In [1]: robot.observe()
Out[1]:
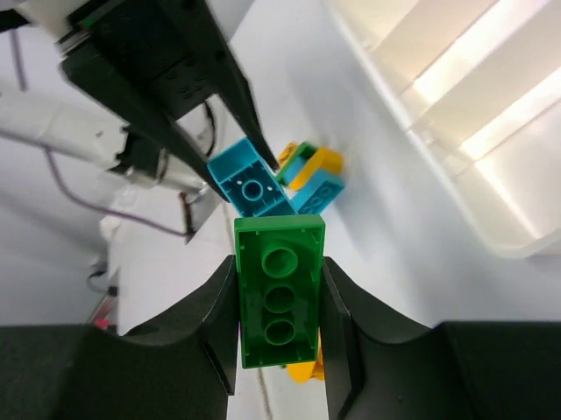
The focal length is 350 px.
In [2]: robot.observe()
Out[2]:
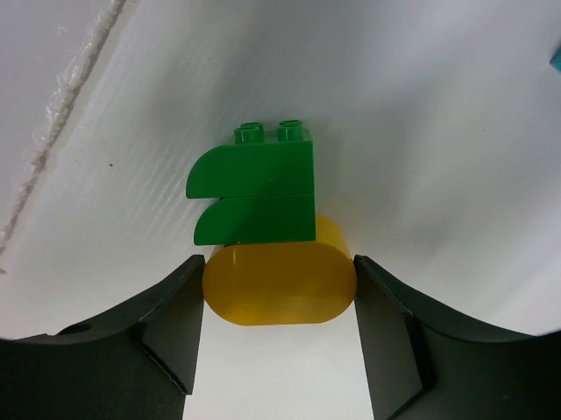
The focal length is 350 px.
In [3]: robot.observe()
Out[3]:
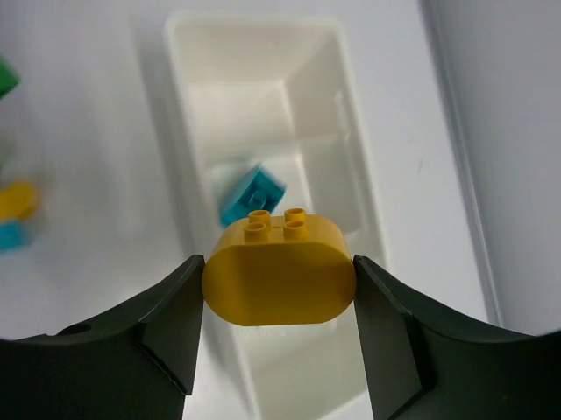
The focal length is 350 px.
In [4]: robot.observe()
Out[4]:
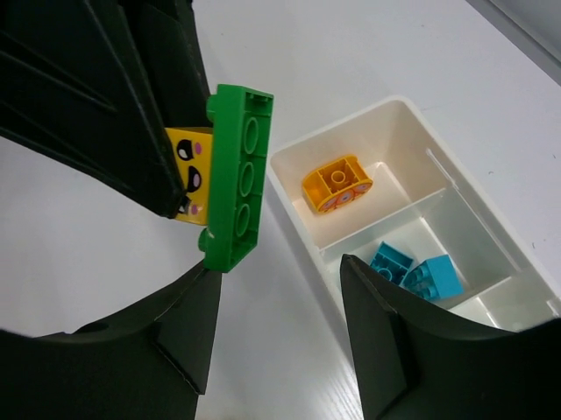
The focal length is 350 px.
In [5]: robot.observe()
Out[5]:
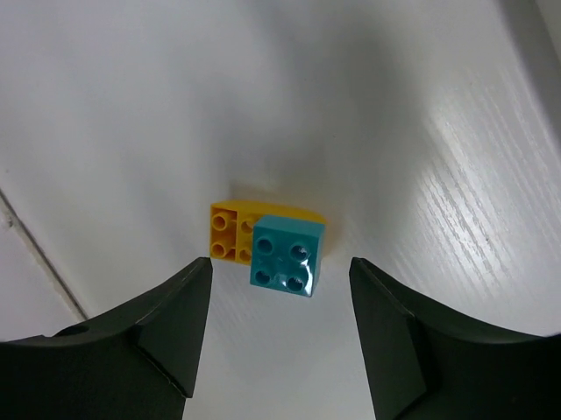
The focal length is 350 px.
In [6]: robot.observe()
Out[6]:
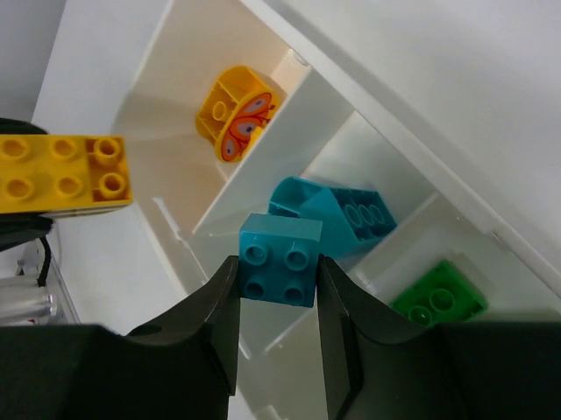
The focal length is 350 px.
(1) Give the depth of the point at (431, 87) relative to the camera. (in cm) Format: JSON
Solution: {"result_cm": 20.0}
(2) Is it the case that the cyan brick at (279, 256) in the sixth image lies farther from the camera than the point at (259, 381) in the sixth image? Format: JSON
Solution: {"result": false}
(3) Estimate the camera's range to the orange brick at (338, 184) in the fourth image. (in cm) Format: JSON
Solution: {"result_cm": 32.8}
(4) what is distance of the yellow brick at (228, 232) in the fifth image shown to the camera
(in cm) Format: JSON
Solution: {"result_cm": 18.5}
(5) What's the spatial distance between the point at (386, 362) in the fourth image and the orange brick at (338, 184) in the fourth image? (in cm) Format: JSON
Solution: {"result_cm": 25.3}
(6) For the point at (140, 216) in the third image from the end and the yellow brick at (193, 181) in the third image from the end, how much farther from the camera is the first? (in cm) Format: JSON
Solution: {"result_cm": 26.0}
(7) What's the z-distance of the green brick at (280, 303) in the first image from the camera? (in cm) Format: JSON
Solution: {"result_cm": 13.4}
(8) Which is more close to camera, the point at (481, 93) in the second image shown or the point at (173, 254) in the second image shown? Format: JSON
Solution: {"result": "point at (481, 93) in the second image shown"}
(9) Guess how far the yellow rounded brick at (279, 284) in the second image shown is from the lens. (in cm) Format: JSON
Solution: {"result_cm": 13.4}
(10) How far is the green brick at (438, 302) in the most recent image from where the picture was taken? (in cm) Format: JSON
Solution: {"result_cm": 18.8}
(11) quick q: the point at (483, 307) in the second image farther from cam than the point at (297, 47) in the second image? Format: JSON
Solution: {"result": true}
